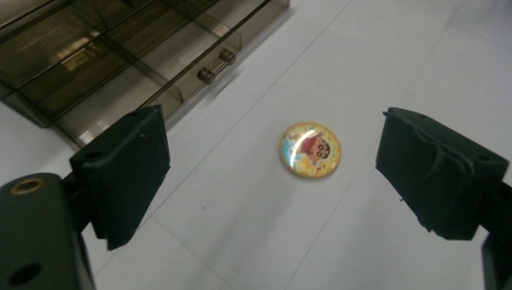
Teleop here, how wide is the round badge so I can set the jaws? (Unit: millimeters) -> 43 millimeters
